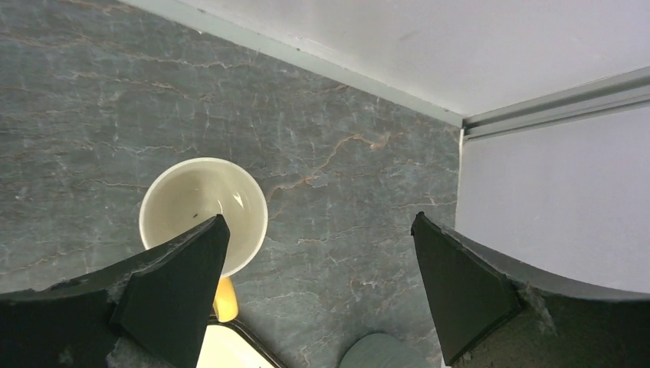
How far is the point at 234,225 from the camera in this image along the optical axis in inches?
9.31

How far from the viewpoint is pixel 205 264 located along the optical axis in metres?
0.12

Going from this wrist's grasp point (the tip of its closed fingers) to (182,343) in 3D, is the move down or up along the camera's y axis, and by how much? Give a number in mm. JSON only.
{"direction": "down", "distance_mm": 33}

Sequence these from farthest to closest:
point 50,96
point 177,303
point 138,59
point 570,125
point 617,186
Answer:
point 570,125 → point 617,186 → point 138,59 → point 50,96 → point 177,303

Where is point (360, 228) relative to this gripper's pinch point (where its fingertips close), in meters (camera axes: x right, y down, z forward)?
(0.045, 0.033, 0.237)

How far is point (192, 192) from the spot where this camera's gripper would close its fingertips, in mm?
131

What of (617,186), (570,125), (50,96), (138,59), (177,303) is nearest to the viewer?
(177,303)

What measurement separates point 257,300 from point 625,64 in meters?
0.42

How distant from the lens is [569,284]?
7.3cm

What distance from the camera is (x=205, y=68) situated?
318 mm

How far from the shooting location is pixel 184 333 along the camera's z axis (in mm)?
103

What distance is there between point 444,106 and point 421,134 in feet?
0.19

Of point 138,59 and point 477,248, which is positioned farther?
point 138,59

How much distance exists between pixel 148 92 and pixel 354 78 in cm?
22.3

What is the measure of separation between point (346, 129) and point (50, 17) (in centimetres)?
28.3

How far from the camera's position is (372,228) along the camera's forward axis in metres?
0.39

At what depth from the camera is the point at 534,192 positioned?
1.352 ft

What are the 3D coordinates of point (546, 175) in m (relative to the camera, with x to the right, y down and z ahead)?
(0.273, -0.012, 0.401)

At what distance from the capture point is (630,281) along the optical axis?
1.032ft

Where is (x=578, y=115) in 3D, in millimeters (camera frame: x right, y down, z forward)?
(290, -79, 373)

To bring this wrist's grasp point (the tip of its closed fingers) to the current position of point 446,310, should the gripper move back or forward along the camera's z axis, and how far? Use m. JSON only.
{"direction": "back", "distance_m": 0.039}

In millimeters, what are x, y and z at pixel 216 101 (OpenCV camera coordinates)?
(-104, -81, 321)

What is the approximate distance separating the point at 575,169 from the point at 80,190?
19.61 inches

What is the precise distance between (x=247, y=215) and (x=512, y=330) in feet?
0.61

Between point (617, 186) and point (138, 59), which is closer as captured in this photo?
point (138, 59)

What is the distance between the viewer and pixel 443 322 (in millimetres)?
114

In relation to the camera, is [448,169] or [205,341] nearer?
[205,341]
